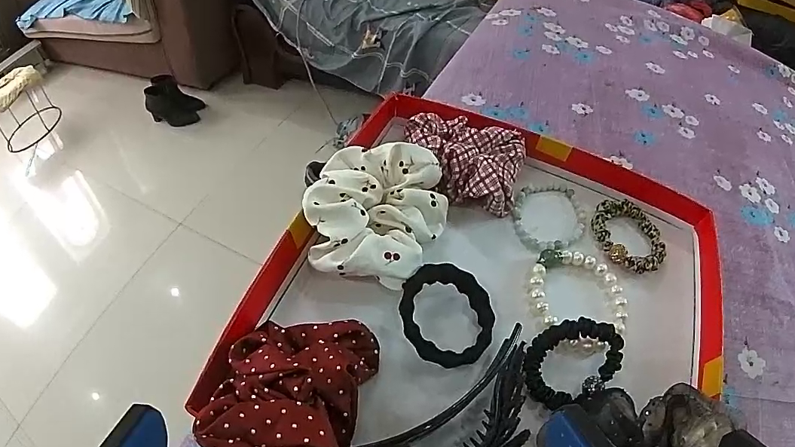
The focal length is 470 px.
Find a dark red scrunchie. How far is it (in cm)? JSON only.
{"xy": [283, 410], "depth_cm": 18.2}
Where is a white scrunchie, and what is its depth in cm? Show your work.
Position in the image: (371, 203)
Edge pixels: (305, 191), (443, 226)
Span in pixels = √((443 − 305)² + (226 − 191)²) = 142 px
Actual span ≈ 8.6 cm
Distance from the camera = focal length × actual span / span in pixels = 470 × 8.6 / 142 = 28.5 cm
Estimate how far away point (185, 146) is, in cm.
158.5
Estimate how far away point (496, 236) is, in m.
0.28
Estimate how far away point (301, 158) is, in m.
1.49
